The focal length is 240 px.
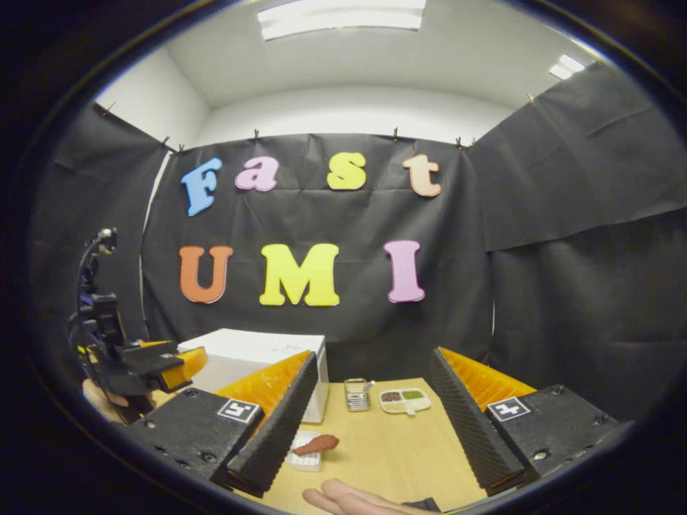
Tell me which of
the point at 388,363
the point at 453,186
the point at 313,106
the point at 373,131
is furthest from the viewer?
the point at 313,106

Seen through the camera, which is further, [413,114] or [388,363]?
[413,114]

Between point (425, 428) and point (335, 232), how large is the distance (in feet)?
3.078

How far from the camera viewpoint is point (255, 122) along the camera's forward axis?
1342 millimetres

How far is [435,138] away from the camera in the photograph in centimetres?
123.3

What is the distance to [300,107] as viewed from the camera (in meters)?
1.386

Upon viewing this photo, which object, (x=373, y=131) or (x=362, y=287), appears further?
(x=373, y=131)

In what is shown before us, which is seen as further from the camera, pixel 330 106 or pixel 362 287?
pixel 330 106

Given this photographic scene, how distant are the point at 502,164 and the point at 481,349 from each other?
1.052m

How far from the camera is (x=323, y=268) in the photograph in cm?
100.9

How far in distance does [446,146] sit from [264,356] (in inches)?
57.68

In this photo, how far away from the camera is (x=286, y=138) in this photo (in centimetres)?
112.7

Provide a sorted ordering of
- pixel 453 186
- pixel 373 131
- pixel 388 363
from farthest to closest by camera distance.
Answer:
pixel 373 131 → pixel 453 186 → pixel 388 363

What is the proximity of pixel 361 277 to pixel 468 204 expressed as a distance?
0.701 metres

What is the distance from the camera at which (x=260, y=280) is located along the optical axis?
0.990 m

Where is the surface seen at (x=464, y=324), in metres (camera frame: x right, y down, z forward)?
(0.562, 0.357, 0.925)

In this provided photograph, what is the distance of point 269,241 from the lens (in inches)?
40.52

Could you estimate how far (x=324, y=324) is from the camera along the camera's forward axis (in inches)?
37.72

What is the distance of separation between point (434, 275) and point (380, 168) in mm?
669

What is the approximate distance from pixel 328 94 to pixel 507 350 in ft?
7.661

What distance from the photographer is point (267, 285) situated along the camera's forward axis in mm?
988

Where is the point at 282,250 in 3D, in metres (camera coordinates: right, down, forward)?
(-0.279, -0.036, 1.023)

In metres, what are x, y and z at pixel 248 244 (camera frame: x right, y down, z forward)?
(-0.446, -0.067, 1.013)
